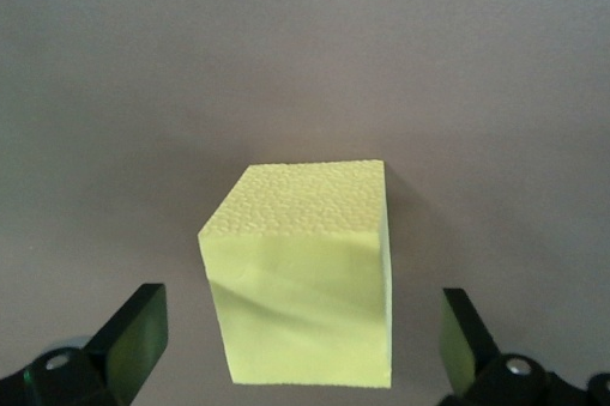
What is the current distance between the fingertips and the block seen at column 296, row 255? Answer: 35 millimetres
